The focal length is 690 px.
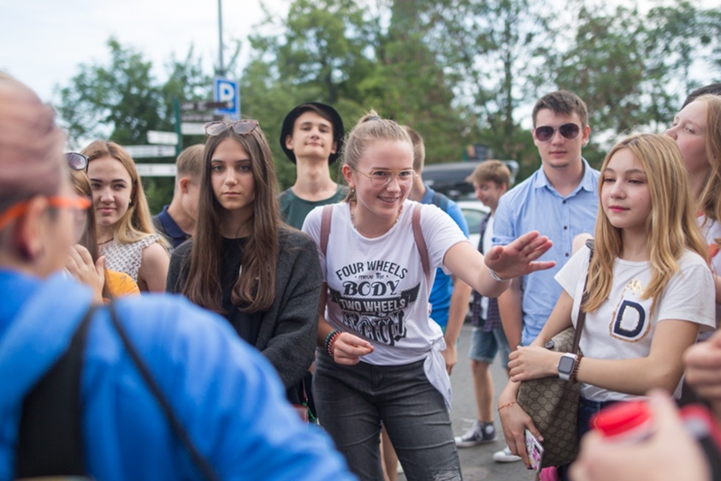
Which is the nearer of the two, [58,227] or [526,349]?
[58,227]

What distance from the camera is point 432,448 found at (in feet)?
9.46

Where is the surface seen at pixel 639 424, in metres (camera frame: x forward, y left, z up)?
(0.92, -0.38, -0.25)

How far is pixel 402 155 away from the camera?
10.1 feet

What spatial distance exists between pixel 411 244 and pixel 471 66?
19.8 metres

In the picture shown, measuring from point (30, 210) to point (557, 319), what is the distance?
2.19m

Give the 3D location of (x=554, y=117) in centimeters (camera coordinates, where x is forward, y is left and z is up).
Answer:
(409, -116, 74)

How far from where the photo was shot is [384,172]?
3.05 metres

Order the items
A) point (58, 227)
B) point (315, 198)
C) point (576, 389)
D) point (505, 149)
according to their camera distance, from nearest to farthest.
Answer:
1. point (58, 227)
2. point (576, 389)
3. point (315, 198)
4. point (505, 149)

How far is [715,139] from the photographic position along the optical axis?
2983mm

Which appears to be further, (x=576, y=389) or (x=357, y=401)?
(x=357, y=401)

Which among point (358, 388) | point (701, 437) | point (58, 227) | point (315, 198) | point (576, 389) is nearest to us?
point (701, 437)

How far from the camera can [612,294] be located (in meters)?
2.57

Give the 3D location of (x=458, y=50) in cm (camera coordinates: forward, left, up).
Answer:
(2170, -313, 602)

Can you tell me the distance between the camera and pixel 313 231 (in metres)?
3.24

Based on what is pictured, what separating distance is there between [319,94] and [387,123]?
30467 millimetres

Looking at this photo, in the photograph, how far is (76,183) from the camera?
3332 mm

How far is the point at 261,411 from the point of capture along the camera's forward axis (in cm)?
100

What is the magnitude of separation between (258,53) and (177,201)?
104ft

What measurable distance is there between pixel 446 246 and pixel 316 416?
983 millimetres

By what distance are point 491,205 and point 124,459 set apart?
262 inches

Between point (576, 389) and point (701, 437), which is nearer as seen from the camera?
point (701, 437)

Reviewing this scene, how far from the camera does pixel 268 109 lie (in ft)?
92.6
